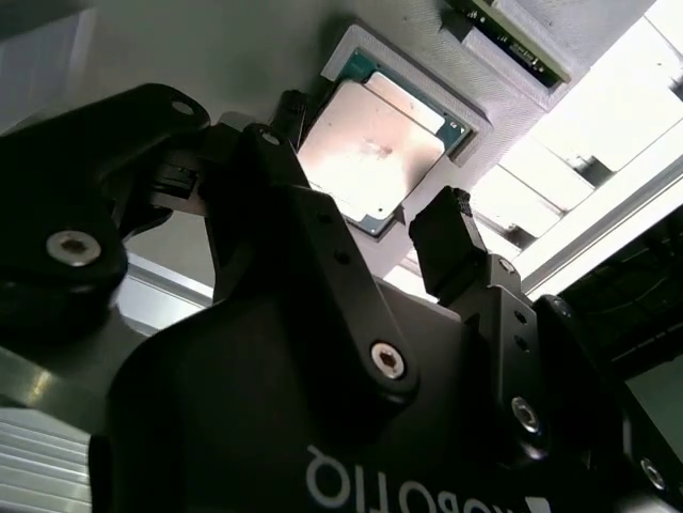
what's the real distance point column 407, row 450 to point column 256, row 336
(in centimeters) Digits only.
3.1

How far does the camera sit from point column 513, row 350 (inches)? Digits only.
3.6

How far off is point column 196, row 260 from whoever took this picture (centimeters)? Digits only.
19.5

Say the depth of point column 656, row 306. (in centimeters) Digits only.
133.1

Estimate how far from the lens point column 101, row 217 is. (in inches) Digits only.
2.7

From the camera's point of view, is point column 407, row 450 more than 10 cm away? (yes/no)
No.

